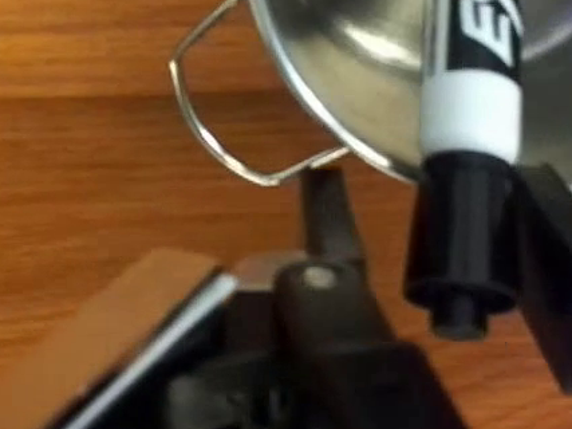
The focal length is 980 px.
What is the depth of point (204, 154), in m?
0.239
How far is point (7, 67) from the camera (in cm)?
23.3
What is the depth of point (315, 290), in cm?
12.1
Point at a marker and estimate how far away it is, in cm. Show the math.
Location: (474, 24)
Opposite edges: (425, 30), (521, 35)
Size in the image = sqrt((521 - 425)^2 + (35 - 30)^2) = 96 px
Real size ≈ 1.6 cm
Distance = focal length * real size / size in the image = 980 * 1.6 / 96 = 16.3 cm
